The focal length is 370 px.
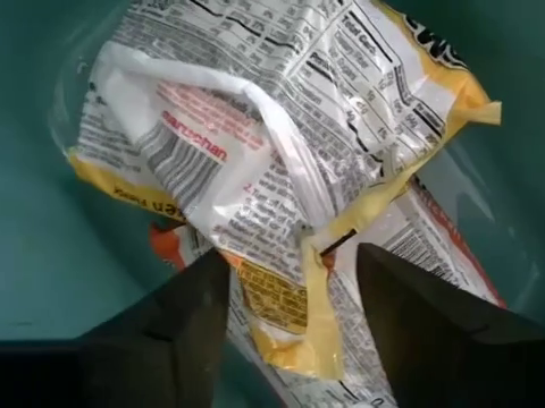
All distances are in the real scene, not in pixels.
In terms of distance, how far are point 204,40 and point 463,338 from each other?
9.0 centimetres

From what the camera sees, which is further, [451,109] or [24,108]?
[24,108]

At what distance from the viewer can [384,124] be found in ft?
0.312

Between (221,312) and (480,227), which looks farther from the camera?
(480,227)

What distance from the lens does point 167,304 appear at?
69mm

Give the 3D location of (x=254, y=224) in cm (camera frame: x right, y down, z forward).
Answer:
(-0.4, 0.5, 9.2)

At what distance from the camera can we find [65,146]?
0.548 feet

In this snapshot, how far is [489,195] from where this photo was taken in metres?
0.167

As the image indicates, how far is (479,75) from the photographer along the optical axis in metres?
0.134

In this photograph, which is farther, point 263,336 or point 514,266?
point 514,266

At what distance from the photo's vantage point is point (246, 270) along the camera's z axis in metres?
0.096

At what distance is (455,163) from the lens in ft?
0.543

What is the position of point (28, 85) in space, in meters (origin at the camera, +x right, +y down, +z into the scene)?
(-0.104, -0.051, 0.156)

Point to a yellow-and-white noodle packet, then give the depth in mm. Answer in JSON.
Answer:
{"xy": [291, 149], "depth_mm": 87}

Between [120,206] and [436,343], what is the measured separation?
5.69 inches

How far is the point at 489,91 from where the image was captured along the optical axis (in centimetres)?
13.4

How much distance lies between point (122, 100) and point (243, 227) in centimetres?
4.9
